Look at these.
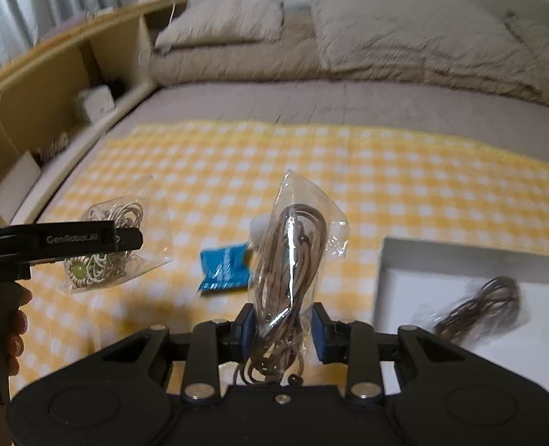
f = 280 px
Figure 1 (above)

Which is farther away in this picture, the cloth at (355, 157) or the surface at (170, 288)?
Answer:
cloth at (355, 157)
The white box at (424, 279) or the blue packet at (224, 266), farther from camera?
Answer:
blue packet
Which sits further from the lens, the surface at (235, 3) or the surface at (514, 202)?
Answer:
surface at (235, 3)
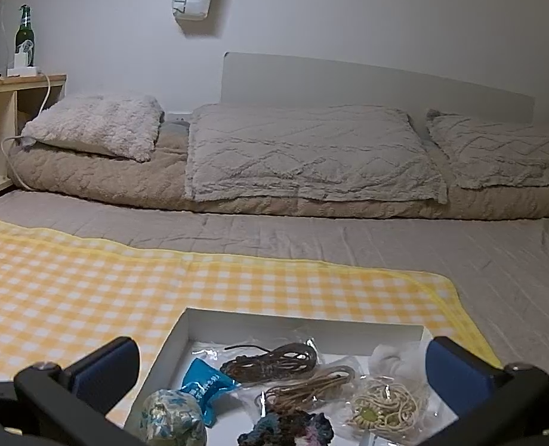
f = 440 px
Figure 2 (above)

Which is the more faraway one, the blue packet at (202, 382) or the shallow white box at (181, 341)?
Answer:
shallow white box
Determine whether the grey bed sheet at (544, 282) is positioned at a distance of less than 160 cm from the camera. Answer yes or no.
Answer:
yes
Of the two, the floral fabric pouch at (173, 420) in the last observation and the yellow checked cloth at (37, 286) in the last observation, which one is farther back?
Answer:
yellow checked cloth
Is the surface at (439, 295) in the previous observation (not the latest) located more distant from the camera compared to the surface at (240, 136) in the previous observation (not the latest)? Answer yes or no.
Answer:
no
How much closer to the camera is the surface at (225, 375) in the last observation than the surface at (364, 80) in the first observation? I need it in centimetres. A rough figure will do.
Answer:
19
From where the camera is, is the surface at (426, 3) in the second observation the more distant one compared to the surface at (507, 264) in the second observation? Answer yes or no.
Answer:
yes
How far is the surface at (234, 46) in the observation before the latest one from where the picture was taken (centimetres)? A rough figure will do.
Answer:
69
